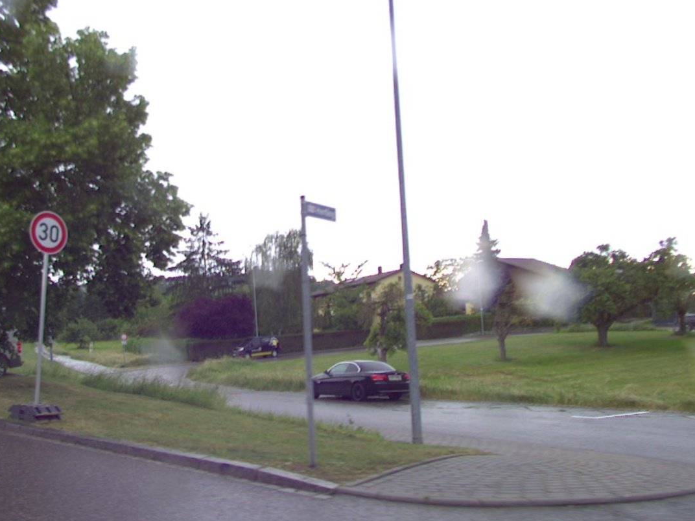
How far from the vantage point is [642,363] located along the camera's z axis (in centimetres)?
4034

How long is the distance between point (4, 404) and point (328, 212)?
7.81 m

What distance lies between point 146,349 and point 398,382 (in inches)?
1927

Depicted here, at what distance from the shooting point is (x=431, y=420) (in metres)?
15.3

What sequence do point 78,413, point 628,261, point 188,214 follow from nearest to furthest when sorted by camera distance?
1. point 78,413
2. point 188,214
3. point 628,261

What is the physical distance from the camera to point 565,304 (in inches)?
1894

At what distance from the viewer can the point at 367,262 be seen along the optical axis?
70.4 metres

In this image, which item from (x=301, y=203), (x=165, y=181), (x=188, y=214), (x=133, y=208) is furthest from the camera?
(x=188, y=214)

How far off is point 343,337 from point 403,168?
5341 centimetres

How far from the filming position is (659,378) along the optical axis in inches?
1341

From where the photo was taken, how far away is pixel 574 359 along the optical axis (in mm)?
43804

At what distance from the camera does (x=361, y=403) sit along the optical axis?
21.9 metres

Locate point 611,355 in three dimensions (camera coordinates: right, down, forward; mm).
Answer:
(16619, 6068, 45005)

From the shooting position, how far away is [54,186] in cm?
1262

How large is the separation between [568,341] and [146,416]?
50148 millimetres

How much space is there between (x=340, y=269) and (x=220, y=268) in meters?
12.7

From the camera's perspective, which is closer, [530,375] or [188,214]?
[188,214]

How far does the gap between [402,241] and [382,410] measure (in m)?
9.05

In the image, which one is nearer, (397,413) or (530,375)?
(397,413)

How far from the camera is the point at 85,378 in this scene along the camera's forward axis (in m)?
15.7

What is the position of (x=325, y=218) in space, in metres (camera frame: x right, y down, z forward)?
(-0.23, -0.40, 6.52)

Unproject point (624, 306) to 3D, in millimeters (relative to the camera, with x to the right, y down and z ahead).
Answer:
(18885, 3267, 49087)

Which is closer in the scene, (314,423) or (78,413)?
(78,413)
